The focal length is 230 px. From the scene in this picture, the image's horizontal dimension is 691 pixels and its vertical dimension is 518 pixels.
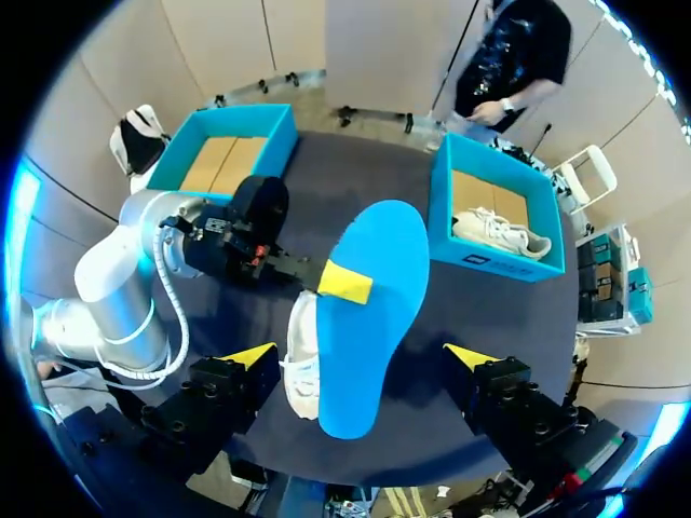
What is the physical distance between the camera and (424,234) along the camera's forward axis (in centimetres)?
20.2

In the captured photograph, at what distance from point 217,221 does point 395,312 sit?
0.573ft

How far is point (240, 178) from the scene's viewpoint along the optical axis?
545mm

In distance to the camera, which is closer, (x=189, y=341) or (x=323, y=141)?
(x=189, y=341)

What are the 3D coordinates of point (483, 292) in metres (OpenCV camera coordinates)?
(0.317, 0.071, 0.527)

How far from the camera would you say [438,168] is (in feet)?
1.68

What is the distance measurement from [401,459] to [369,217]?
588 mm

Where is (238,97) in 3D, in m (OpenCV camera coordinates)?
(-1.275, -1.746, 1.623)

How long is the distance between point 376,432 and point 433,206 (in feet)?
1.86

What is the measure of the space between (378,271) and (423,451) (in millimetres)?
552

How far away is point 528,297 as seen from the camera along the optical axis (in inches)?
21.01

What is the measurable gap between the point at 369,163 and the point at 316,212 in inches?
8.11

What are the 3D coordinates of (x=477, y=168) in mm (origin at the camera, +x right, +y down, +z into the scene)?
(342, -283, 560)

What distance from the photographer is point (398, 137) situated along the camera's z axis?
1.56 m

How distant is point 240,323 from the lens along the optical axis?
47.2 centimetres

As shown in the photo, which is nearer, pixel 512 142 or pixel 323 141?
pixel 323 141

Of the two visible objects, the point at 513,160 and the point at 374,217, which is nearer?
the point at 374,217

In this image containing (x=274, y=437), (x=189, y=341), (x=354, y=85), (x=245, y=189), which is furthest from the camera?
(x=354, y=85)

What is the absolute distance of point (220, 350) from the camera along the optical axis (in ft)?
1.48

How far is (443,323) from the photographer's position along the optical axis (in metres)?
0.50

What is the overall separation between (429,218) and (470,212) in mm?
108

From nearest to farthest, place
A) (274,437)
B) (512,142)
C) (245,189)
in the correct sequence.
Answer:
(245,189), (274,437), (512,142)

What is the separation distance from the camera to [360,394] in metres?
0.19
